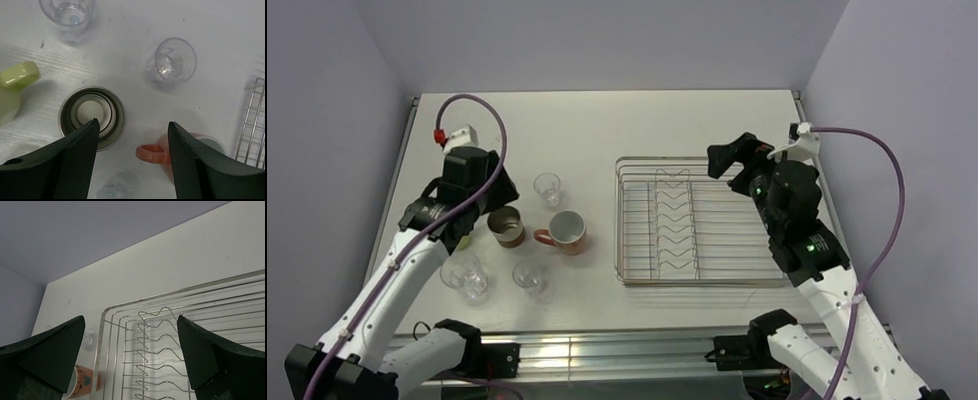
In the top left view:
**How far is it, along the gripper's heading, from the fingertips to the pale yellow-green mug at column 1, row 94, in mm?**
50 millimetres.

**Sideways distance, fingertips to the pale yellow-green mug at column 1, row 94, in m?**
0.134 metres to the left.

